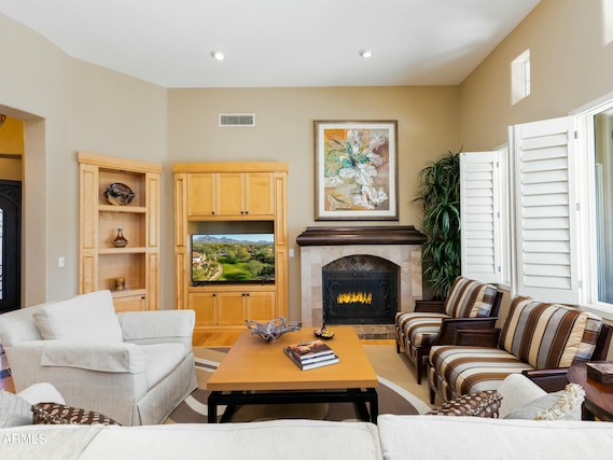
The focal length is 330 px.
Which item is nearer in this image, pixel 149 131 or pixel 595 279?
pixel 595 279

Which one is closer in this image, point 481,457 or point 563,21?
point 481,457

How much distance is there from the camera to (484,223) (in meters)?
3.96

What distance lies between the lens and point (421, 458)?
72 cm

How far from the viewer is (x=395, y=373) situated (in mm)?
3138

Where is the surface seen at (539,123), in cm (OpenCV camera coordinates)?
(204, -93, 284)

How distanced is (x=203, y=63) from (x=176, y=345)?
3439mm

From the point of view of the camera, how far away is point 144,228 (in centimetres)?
468

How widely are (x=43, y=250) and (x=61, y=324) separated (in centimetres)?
192

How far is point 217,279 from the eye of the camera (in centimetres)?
475

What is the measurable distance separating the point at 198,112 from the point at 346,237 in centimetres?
289

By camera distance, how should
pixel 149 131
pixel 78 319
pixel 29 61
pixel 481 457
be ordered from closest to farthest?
pixel 481 457
pixel 78 319
pixel 29 61
pixel 149 131

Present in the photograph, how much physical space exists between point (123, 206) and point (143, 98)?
159 cm

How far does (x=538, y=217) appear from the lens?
283 centimetres

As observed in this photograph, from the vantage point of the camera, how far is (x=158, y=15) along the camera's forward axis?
3308 mm

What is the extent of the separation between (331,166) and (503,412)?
401cm

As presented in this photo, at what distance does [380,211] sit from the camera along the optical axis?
484 cm

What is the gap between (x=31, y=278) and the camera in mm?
3740

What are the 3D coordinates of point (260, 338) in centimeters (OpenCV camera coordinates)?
(-38, 90, 274)

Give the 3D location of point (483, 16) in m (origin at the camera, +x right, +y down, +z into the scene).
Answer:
(1.80, -2.17, 3.31)

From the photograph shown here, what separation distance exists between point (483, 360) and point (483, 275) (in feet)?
6.78

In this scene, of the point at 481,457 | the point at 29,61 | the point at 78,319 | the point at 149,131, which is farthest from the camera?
the point at 149,131

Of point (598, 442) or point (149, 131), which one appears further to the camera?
point (149, 131)
